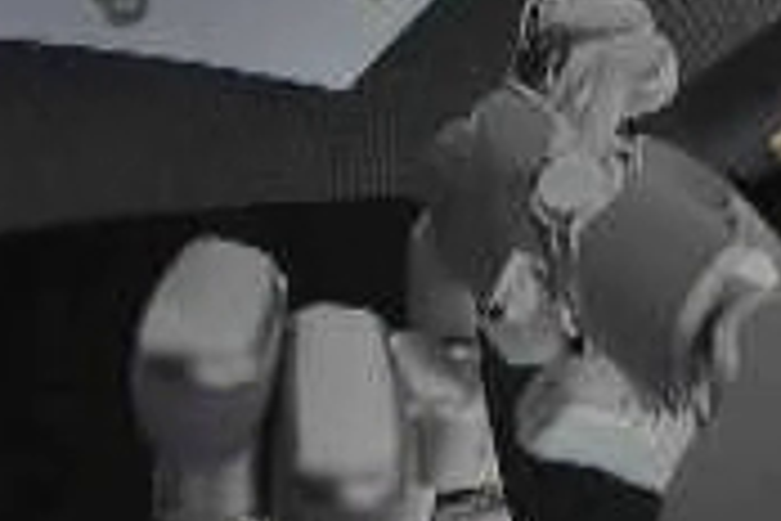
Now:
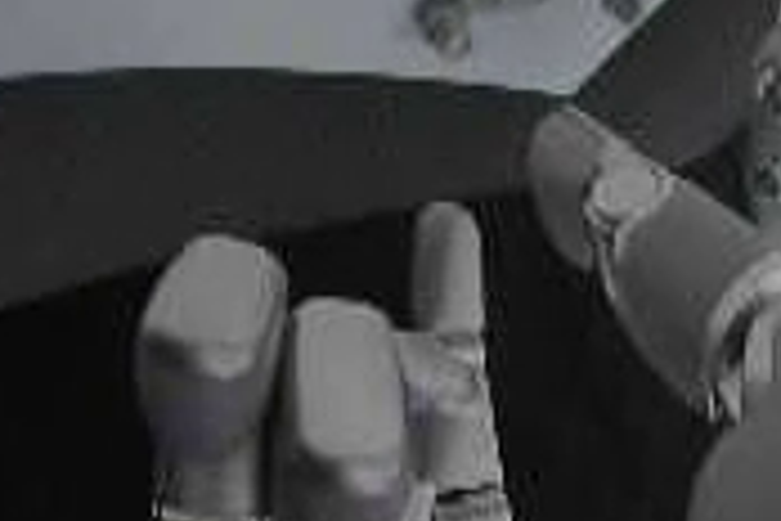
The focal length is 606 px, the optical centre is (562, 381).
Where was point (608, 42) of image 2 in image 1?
[371, 26]
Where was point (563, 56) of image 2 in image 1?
[309, 37]
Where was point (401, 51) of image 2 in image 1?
[90, 15]
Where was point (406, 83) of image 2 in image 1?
[111, 56]
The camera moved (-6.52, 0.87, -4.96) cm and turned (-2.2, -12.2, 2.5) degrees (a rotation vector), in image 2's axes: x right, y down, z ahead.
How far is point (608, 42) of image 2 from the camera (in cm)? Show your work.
Same point in image 1: (371, 26)
Lens distortion: too large to triangulate
Depth by eye ≈ 33.8 cm
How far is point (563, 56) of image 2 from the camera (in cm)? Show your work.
Same point in image 1: (309, 37)
Lens distortion: too large to triangulate
Depth by eye ≈ 32.4 cm
